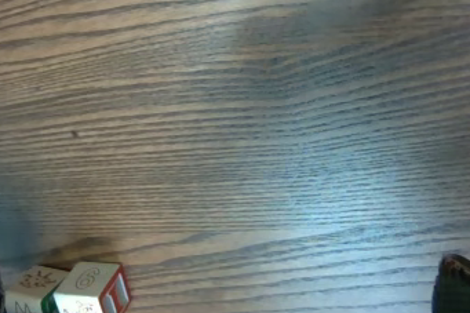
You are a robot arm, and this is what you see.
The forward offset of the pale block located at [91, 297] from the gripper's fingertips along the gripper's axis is 11 centimetres.
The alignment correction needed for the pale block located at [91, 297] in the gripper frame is 7 centimetres left and 13 centimetres down.
